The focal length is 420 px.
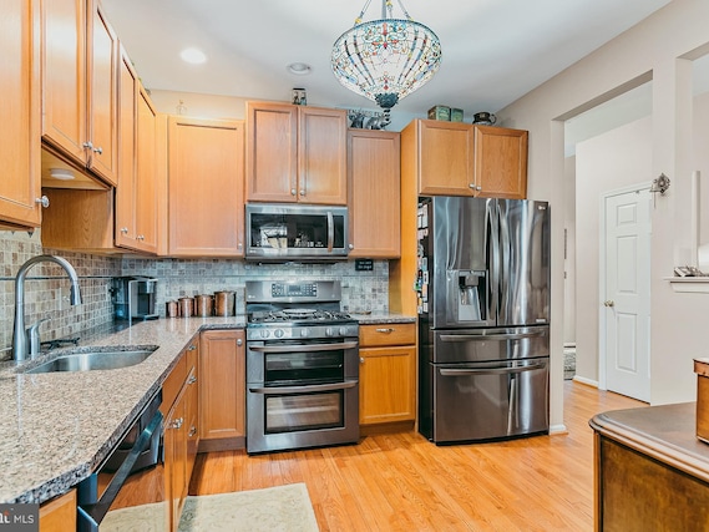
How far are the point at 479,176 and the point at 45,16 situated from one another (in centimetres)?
291

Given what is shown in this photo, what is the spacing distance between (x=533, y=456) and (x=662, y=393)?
0.94 metres

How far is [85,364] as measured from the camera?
1.88 metres

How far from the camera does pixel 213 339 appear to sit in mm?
2887

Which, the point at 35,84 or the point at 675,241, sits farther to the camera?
the point at 675,241

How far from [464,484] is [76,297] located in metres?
2.25

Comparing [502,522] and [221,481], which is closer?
[502,522]

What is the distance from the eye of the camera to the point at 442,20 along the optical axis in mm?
2465

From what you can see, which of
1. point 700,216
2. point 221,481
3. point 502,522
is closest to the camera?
point 502,522

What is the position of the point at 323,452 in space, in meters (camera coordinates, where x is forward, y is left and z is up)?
(2.92, 0.22, -1.29)

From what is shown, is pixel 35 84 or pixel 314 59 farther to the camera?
pixel 314 59

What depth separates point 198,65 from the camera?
299 cm

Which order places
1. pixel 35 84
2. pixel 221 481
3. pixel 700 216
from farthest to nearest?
pixel 700 216 → pixel 221 481 → pixel 35 84

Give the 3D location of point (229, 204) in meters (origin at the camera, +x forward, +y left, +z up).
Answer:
(3.26, 0.96, 0.47)

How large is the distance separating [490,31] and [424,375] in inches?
92.8

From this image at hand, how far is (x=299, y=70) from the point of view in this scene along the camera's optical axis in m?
3.08

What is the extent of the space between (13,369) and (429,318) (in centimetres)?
239

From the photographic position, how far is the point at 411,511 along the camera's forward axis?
7.24ft

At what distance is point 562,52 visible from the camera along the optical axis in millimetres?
2846

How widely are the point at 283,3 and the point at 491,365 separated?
8.93ft

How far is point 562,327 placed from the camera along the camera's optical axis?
3358 mm

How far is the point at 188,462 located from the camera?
223 centimetres

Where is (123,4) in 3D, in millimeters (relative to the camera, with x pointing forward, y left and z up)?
(2297, 1258, 1428)
